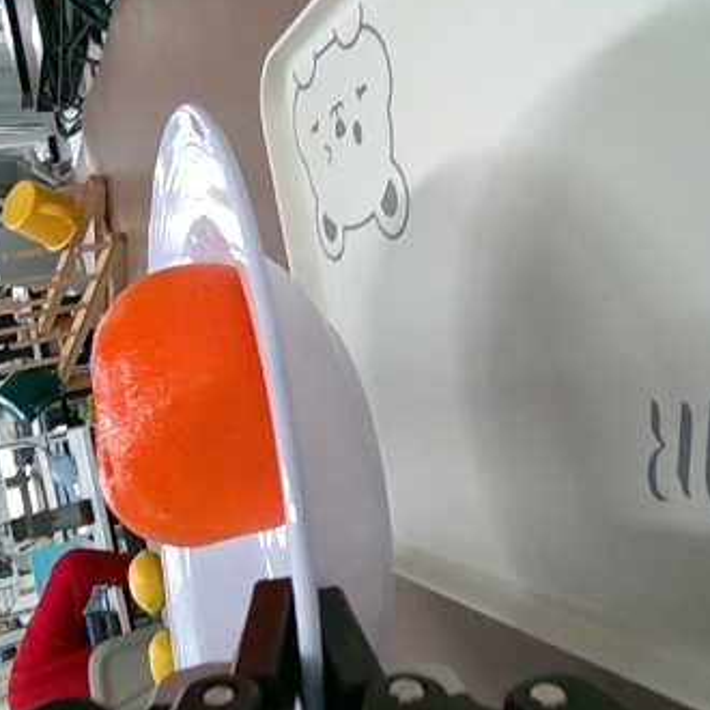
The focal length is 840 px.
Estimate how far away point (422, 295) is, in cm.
34.6
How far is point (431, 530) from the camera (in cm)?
37.7
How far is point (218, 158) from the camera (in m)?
0.189
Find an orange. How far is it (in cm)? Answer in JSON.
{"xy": [181, 416], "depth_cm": 18.0}
